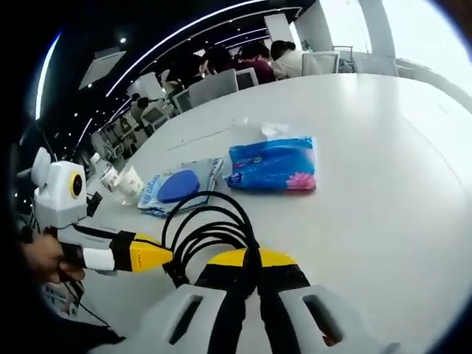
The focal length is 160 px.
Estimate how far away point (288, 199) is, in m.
0.21
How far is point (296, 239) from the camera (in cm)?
16.5
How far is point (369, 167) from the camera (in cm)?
19.4
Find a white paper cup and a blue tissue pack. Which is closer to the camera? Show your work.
White paper cup: pixel (128, 184), depth ≈ 29.3 cm
Blue tissue pack: pixel (281, 164), depth ≈ 21.4 cm
Depths: 21.4 < 29.3
Closer: blue tissue pack
